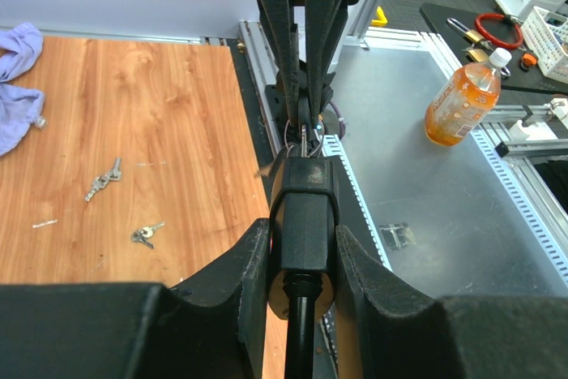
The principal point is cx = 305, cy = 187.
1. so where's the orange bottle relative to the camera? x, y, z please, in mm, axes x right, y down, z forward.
(292, -161, 628)
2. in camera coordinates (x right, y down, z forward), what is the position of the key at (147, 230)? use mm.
(-212, 58, 469)
